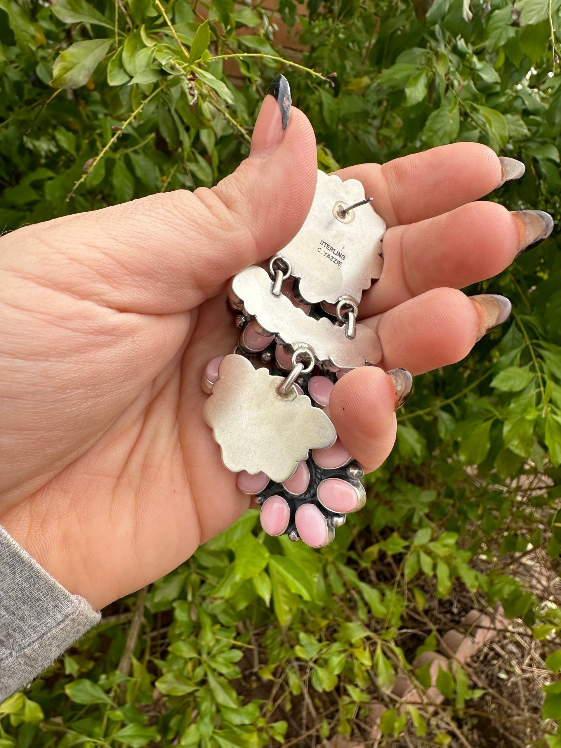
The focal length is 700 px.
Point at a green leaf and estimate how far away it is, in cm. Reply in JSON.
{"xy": [79, 63], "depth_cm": 27.6}
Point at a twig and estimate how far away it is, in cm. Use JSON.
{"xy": [271, 57], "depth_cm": 26.5}
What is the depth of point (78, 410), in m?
0.262
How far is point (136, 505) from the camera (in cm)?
28.6
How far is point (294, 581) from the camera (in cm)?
30.5
